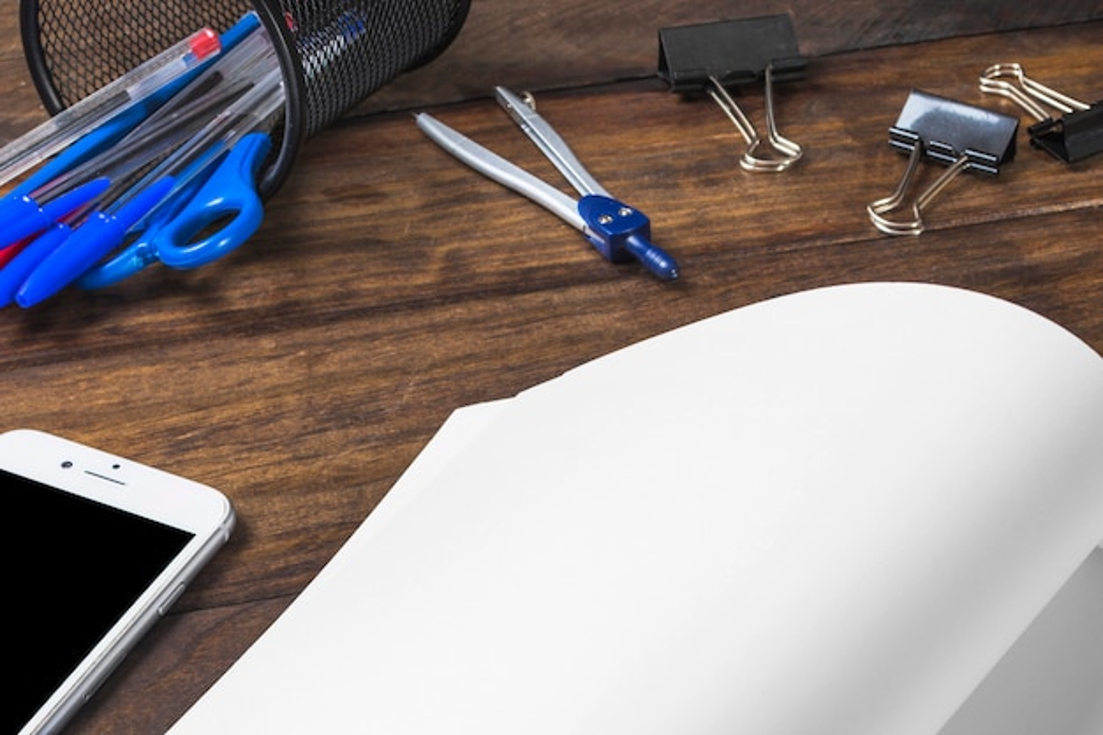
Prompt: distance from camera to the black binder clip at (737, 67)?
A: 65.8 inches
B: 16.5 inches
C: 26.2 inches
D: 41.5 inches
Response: C

